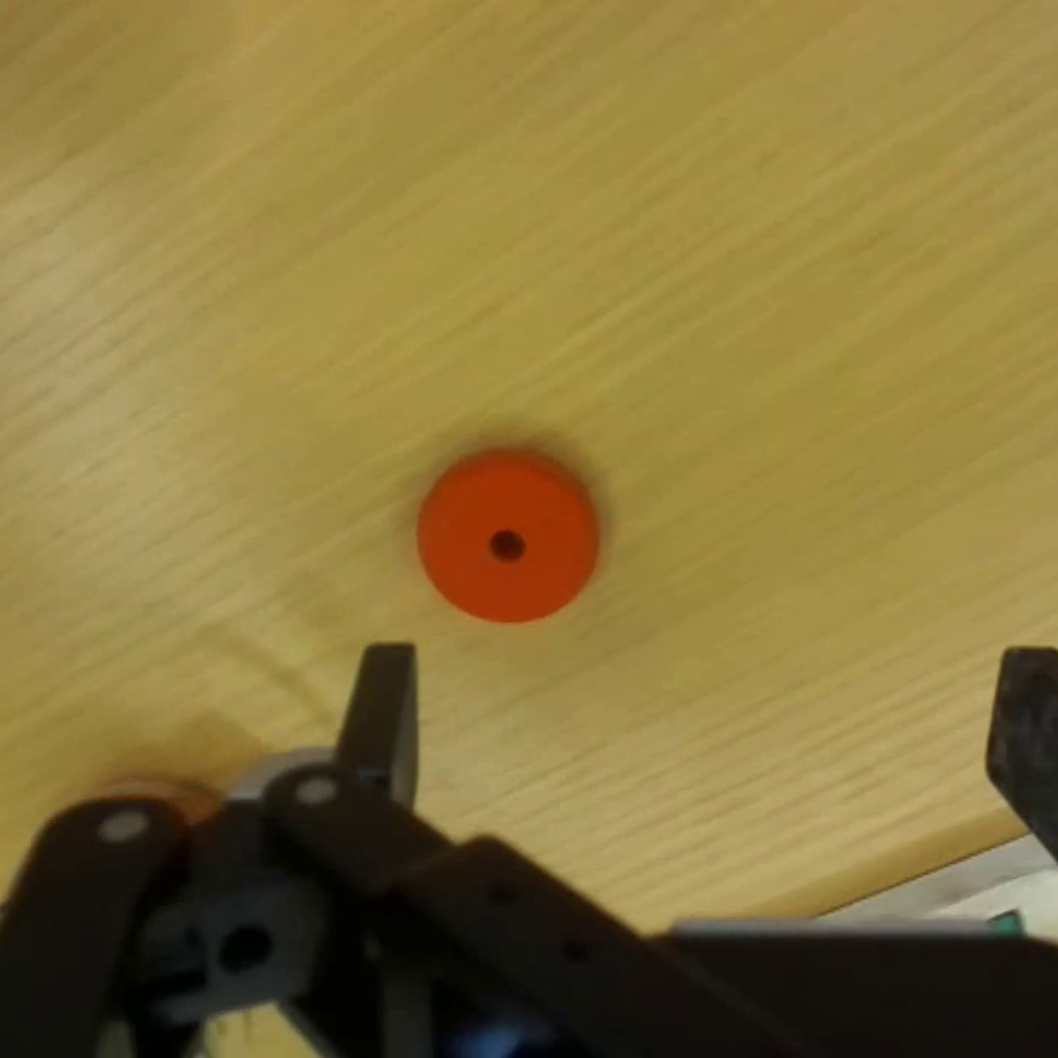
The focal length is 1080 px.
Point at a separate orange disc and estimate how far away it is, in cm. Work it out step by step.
Position in the image: (504, 523)
Edges: (418, 537), (598, 537)
Size in pixels = 598 − 418 = 180 px
Actual size ≈ 3.7 cm
Depth = focal length × actual size ÷ size in pixels = 1080 × 3.7 ÷ 180 = 22.2 cm
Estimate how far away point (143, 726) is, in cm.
25.5
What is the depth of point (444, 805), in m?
0.260
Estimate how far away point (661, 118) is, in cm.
19.2
